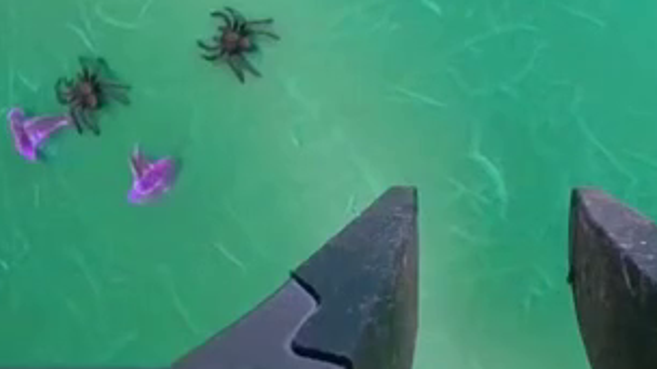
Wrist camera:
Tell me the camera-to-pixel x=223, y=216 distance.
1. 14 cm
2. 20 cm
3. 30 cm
3
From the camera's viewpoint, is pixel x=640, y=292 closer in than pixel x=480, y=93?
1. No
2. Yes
2
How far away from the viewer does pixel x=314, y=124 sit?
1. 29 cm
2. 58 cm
1
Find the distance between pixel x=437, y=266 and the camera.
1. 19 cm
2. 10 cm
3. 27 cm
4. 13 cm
3
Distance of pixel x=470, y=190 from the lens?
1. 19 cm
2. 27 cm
2
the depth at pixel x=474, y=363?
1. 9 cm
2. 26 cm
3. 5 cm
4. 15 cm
2
